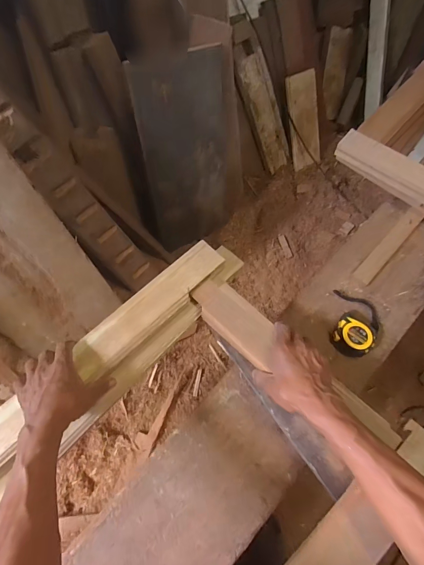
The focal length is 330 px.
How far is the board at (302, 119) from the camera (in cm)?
140.6
